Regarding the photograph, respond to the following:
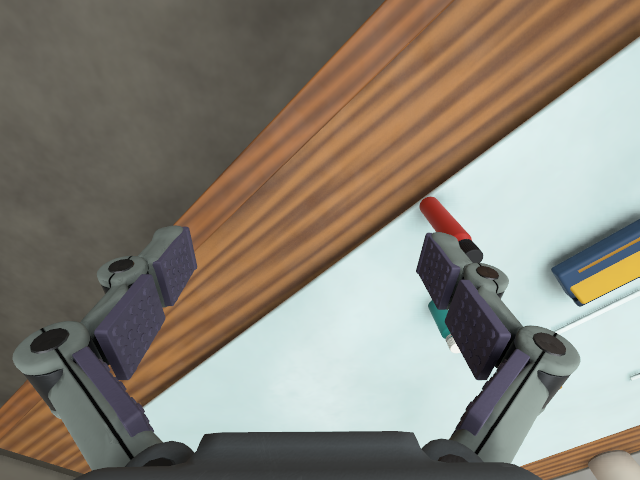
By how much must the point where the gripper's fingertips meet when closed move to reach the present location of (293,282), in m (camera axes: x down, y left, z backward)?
(0.069, 0.041, -0.370)

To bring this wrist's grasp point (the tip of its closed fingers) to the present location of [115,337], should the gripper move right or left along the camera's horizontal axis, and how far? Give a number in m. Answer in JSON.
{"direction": "left", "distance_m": 0.053}

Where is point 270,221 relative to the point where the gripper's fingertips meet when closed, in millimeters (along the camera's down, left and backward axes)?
(-32, 70, -308)

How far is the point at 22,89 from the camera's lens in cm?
108.2

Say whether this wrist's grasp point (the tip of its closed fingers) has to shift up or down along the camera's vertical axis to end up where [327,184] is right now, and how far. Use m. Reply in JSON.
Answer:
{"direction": "up", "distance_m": 0.083}

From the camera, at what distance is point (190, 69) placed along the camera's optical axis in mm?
1064

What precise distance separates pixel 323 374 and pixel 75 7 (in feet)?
4.460

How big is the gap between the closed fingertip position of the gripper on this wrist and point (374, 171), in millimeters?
301

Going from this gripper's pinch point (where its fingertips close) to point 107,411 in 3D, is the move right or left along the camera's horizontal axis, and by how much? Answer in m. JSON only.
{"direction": "left", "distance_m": 0.040}

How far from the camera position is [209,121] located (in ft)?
3.791

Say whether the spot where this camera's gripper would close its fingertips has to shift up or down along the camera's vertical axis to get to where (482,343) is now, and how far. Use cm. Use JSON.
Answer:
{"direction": "down", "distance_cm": 2.9}

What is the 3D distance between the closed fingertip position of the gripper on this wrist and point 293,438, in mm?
94

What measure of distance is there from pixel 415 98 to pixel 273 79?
882 mm

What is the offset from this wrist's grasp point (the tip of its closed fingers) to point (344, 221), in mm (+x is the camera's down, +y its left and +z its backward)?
(-32, -43, -311)

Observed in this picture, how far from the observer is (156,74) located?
3.507 feet

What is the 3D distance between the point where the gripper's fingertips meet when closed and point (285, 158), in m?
0.281

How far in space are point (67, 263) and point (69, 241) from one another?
144mm

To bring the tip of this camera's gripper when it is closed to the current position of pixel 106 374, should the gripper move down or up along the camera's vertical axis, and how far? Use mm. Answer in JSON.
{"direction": "down", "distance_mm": 28}

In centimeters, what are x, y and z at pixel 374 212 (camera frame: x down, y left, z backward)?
(-4.1, -8.2, -44.4)

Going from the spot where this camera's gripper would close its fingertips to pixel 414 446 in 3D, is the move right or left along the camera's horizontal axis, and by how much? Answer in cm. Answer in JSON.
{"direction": "right", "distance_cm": 2.1}
